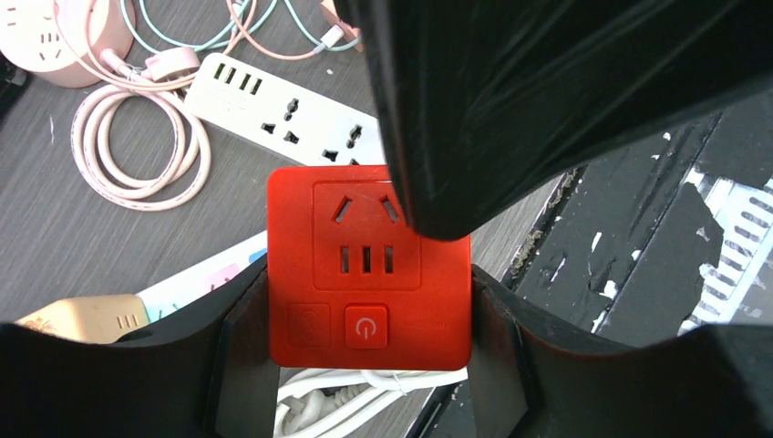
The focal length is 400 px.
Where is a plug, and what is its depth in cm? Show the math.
Location: (371, 298)
Opposite edges: (369, 165), (369, 368)
Size in the image = 368 - 165 = 203 px
Physical size ≈ 5.8 cm
Distance = focal length * physical size / size in the image = 400 * 5.8 / 203 = 11.4 cm
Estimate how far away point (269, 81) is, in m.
0.278
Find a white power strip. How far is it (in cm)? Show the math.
Location: (277, 114)
Opposite edges: (275, 152), (302, 87)
Size in the image = sqrt((302 - 275)^2 + (152 - 87)^2) = 70 px
Physical size ≈ 4.9 cm
Distance = focal length * physical size / size in the image = 400 * 4.9 / 70 = 28.0 cm
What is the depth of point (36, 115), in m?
0.330
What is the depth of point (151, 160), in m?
0.315
